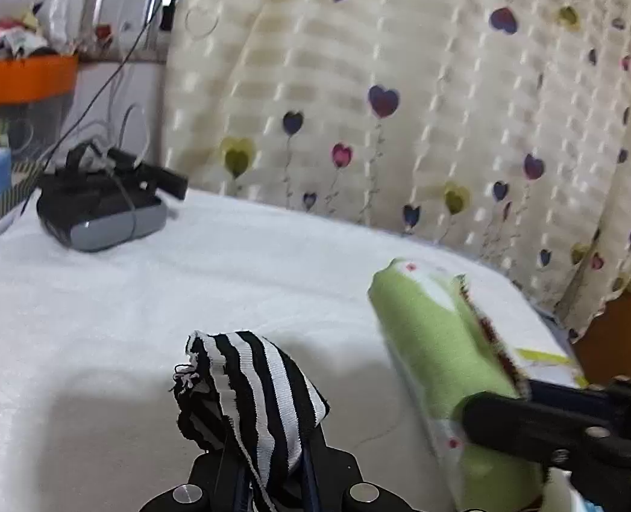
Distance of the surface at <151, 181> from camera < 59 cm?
Yes
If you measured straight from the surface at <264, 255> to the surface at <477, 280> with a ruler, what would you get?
They're about 343 mm apart.
